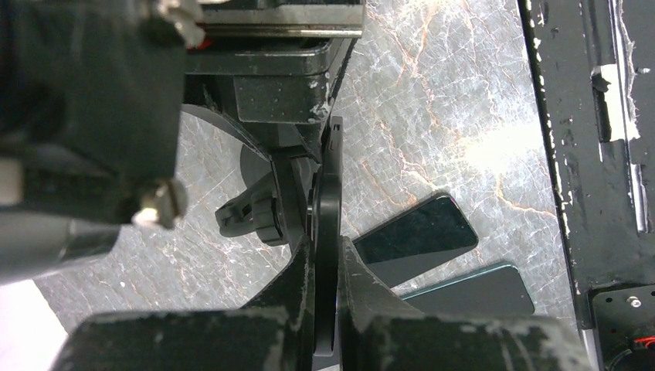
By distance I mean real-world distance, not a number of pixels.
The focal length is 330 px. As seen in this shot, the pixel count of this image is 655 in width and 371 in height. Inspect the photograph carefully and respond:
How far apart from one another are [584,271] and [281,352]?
419 millimetres

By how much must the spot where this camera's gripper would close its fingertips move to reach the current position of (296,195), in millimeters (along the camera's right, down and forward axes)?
(-17, -14, 25)

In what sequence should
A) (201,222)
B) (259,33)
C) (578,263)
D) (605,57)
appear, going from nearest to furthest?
(259,33) → (605,57) → (578,263) → (201,222)

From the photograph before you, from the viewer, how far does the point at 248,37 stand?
3.01 inches

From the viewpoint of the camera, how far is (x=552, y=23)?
28.7 centimetres

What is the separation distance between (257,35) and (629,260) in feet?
1.40

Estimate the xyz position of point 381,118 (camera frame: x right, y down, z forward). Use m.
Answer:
(0.049, -0.068, 0.337)

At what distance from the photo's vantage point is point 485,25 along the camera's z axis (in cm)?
29.6

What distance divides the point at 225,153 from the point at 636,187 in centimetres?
41.6

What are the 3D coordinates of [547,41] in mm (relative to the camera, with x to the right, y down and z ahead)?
(189, -128, 292)

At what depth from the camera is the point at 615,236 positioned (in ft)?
1.09

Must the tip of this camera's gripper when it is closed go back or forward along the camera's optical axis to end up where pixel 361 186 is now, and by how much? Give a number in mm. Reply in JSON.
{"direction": "forward", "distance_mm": 214}

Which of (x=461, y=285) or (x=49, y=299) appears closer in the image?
(x=461, y=285)

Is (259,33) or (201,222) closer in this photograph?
(259,33)

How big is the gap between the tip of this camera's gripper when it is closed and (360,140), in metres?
0.21

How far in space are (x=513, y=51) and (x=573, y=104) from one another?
7.5cm

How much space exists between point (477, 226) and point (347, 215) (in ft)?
0.46

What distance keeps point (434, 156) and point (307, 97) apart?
0.934ft

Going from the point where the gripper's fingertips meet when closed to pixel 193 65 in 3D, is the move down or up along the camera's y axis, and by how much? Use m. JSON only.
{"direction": "up", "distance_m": 0.046}

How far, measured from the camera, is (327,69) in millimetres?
76

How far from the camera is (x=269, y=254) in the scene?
16.19 inches

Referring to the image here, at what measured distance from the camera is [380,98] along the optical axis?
331 mm

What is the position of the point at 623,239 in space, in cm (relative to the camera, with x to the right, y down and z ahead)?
(29.2, 5.3, 33.2)

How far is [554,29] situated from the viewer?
288mm

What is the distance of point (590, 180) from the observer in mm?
321

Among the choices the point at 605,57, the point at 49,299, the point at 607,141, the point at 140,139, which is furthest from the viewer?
the point at 49,299

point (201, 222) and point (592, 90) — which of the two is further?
point (201, 222)
